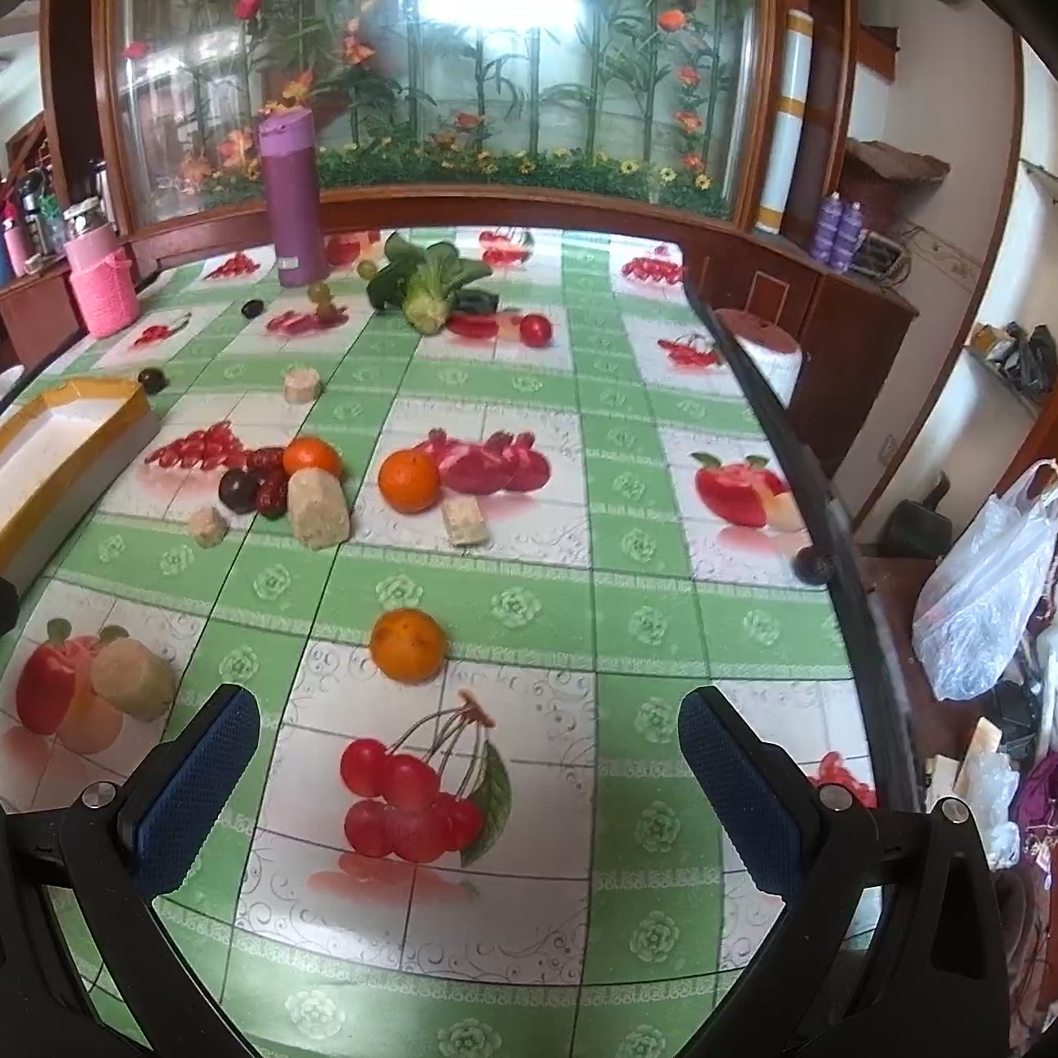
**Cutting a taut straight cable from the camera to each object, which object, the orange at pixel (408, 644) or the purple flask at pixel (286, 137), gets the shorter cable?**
The orange

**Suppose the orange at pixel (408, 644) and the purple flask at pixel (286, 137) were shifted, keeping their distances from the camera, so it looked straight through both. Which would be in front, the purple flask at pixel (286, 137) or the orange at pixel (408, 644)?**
The orange

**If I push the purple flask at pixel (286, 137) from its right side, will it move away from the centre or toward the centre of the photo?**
Away from the centre

